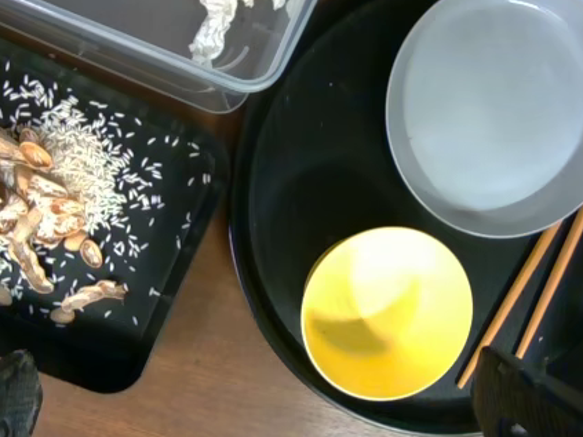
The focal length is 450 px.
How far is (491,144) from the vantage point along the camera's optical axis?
355mm

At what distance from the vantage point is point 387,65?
0.34 meters

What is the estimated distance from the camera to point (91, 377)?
297mm

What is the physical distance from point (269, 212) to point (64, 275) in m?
0.15

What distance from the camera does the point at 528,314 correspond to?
14.89 inches

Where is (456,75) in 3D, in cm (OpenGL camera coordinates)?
(12.4, 10.8, -34.3)

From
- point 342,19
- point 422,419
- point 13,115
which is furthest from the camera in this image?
point 422,419

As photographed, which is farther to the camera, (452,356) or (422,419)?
(422,419)

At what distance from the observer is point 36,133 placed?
291mm

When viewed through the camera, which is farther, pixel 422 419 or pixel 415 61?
pixel 422 419

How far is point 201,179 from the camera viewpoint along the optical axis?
31.7 cm

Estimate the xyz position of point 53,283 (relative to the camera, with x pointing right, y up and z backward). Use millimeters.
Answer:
(-169, -46, -305)

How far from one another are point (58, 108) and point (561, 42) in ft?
1.23

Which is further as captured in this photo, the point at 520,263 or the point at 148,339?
the point at 520,263

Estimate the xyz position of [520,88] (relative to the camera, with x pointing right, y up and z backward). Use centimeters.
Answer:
(17.5, 10.0, -35.3)

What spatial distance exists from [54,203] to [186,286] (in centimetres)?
10.9

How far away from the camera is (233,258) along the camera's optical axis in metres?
0.32

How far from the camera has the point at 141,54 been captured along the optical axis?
0.732ft

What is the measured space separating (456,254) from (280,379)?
17.0cm

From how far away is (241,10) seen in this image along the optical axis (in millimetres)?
300

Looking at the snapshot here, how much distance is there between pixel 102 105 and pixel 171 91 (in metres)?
0.05

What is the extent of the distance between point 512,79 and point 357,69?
122mm

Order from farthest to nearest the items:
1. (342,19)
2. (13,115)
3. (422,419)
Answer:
1. (422,419)
2. (342,19)
3. (13,115)
